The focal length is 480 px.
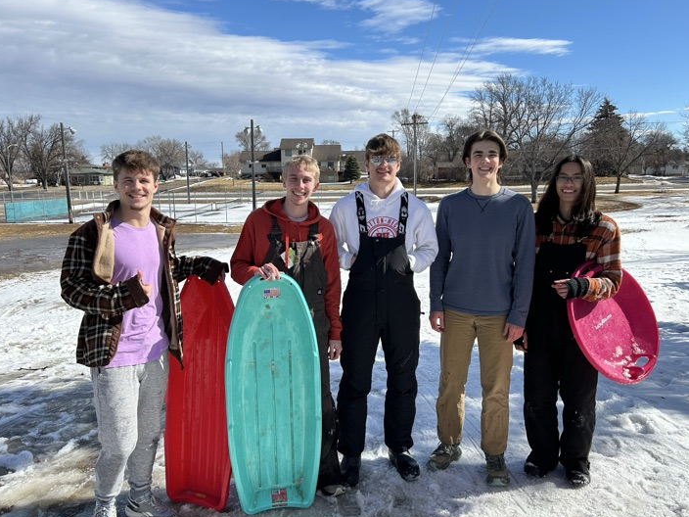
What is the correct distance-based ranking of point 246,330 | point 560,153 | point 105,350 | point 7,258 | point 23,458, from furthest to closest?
1. point 560,153
2. point 7,258
3. point 23,458
4. point 246,330
5. point 105,350

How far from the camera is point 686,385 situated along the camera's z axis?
4433 millimetres

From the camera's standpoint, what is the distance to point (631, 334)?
3.36m

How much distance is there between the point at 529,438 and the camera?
125 inches

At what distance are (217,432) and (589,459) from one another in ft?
8.30

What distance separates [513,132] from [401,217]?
136 feet

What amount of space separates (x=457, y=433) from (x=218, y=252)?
1200 cm

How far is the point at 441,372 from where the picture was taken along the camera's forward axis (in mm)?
3391

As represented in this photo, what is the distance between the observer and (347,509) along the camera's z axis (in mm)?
2900

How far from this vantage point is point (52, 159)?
78.7 m

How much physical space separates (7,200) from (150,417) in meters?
52.8

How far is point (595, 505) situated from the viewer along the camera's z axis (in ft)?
9.30

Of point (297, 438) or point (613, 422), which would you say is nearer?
point (297, 438)

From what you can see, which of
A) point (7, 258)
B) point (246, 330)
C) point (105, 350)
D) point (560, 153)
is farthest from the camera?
point (560, 153)

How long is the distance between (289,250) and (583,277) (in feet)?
5.92

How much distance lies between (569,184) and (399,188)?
1064 mm

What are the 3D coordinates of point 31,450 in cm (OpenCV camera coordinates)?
(-235, 144, 362)

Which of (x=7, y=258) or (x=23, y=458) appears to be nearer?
(x=23, y=458)

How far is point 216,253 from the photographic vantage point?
14159 millimetres

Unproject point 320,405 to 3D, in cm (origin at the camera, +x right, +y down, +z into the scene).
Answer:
(-15, 90, 294)

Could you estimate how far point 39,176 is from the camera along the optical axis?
79.8 m

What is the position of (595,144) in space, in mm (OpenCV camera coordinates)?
(20786, -9437, 40106)
